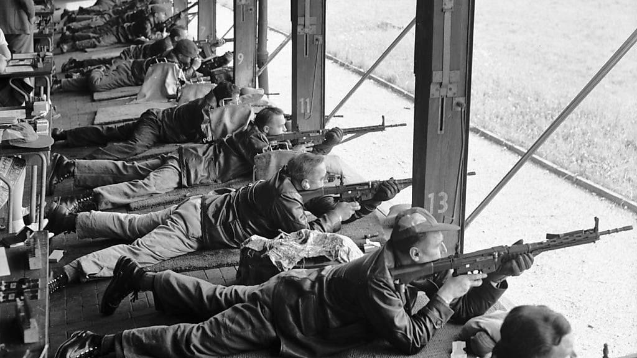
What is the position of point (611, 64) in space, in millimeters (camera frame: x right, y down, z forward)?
(1400, -546, 3389)

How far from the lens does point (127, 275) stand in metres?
3.62

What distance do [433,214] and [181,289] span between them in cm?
145

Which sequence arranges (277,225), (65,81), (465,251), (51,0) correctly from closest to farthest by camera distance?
(277,225) → (465,251) → (65,81) → (51,0)

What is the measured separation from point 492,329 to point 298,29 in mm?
3539

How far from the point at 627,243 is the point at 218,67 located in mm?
4903

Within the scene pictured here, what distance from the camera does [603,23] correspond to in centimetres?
823

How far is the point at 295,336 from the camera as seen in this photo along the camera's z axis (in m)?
3.21

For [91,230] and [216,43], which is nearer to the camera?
[91,230]

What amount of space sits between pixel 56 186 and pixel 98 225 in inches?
53.7

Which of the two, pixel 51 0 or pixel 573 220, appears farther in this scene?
pixel 51 0

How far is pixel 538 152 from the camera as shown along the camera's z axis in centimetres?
766

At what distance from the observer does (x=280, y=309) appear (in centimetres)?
323

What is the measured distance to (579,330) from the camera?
5105mm

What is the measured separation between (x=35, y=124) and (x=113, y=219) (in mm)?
890

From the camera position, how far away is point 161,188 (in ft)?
17.5

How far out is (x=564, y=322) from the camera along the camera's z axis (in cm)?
251

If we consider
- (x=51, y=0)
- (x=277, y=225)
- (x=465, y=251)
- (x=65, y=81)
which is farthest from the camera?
(x=51, y=0)

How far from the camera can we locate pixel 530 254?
313cm

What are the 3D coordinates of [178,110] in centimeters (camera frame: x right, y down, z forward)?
(-126, -62, 638)

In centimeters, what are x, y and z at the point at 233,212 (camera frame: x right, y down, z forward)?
(-53, 21, 441)

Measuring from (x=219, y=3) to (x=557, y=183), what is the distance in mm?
11031

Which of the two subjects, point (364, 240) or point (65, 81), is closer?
point (364, 240)
